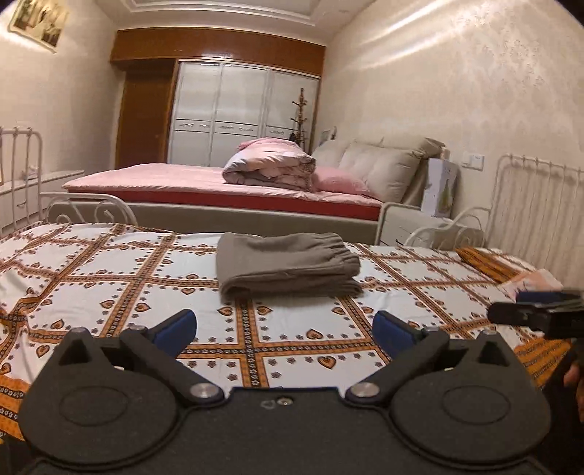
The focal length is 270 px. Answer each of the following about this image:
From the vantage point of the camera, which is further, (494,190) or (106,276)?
(494,190)

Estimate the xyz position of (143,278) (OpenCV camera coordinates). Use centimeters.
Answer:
(-27.7, 6.0, 47.8)

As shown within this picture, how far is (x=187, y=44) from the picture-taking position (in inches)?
120.90

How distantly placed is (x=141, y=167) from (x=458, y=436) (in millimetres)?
2425

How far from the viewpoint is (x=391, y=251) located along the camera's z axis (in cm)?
90.3

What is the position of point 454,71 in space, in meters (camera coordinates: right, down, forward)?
(1.123, -1.178, 1.256)

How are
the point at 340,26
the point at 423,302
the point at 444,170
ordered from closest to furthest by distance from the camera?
the point at 423,302 < the point at 444,170 < the point at 340,26

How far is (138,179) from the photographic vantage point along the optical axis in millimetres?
1410

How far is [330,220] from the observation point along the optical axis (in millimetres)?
1461

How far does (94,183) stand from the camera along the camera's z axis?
1211mm

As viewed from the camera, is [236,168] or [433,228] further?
[236,168]

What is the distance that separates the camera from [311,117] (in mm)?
3921

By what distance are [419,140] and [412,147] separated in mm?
69

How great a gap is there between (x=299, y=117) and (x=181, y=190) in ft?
9.941

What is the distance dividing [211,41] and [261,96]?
1.246 metres

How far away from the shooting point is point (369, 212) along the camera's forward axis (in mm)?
1564

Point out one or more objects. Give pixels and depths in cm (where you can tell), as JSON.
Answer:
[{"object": "pink sheet", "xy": [204, 179]}, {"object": "patterned bedspread", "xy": [110, 278], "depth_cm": 45.5}, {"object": "wardrobe", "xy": [244, 117], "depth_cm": 374.5}, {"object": "rolled quilt", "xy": [271, 166], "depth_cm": 152.1}, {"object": "grey-brown pants", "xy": [284, 265]}, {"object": "white nightstand", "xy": [409, 223], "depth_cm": 129.0}]

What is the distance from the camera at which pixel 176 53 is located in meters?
3.090
